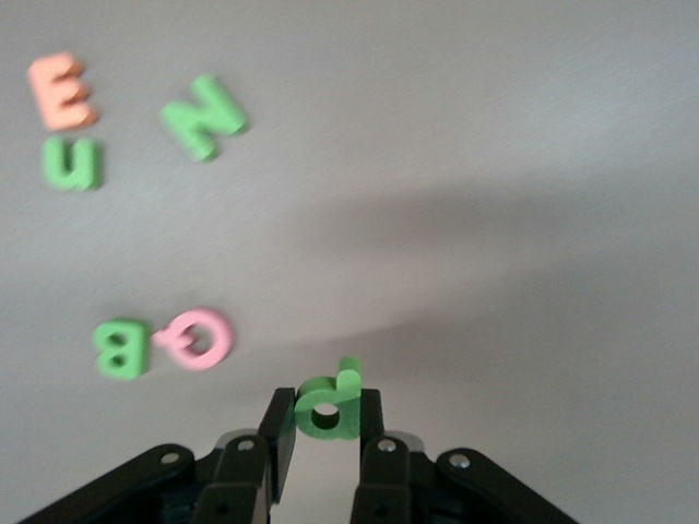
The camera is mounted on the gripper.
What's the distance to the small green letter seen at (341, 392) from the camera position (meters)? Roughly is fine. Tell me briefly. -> Somewhere near 0.15 m.
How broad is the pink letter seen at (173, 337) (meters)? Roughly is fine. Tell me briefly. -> 0.03 m or so.
